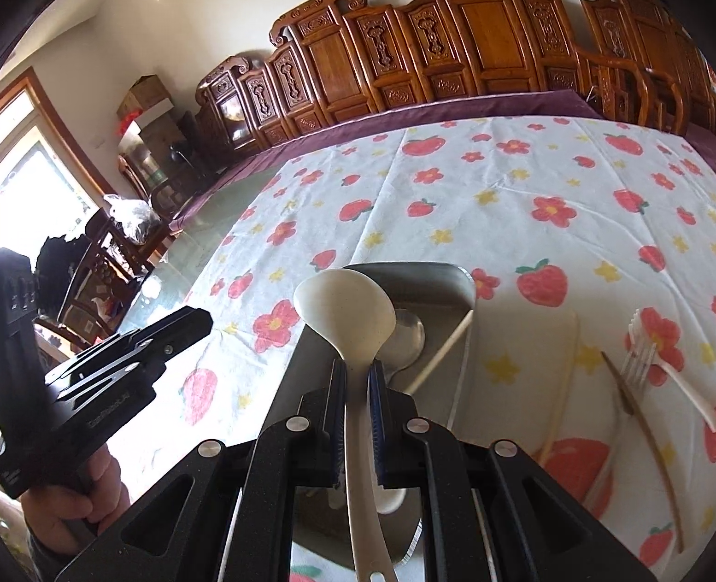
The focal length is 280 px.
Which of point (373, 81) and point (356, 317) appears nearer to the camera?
point (356, 317)

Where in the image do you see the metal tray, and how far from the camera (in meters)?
(431, 275), 0.212 meters

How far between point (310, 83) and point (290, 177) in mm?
883

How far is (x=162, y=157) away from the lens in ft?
4.438

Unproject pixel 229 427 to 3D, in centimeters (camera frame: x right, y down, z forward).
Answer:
(-13.3, 14.0, 24.7)

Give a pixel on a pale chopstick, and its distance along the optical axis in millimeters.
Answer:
[564,385], 157 millimeters

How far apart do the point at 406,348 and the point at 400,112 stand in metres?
1.065

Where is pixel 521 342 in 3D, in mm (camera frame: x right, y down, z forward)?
(128, 39, 192)

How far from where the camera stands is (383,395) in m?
0.093

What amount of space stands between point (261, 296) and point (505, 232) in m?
0.302

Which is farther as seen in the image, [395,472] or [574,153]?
[574,153]

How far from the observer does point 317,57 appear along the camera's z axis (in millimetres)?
975

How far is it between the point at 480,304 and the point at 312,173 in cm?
46.4

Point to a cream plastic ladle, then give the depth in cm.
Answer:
(344, 311), 12.7 cm

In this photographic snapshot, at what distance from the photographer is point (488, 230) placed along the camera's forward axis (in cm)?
27.4

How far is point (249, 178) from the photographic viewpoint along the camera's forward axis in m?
0.756

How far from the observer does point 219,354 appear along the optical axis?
1.058ft

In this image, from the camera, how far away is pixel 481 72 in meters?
0.782

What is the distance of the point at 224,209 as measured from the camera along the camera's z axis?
2.197ft

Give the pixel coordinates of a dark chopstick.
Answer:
[645, 430]

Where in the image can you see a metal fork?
(637, 366)

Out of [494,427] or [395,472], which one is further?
[494,427]

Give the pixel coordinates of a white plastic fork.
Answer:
(689, 390)
